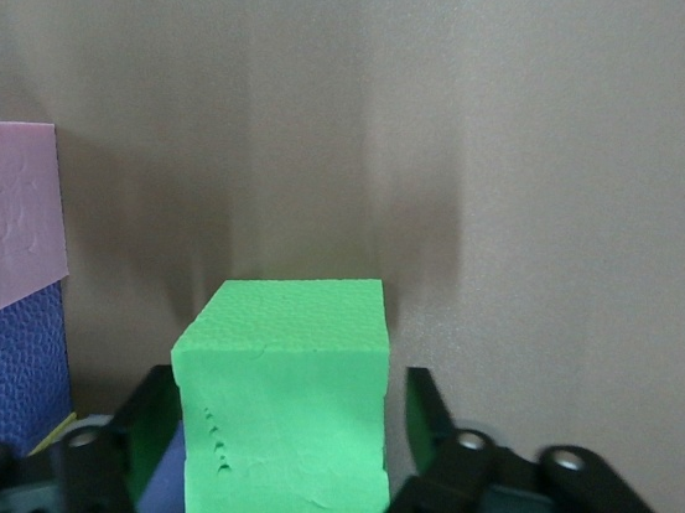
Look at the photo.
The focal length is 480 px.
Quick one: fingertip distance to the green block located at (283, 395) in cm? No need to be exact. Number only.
4
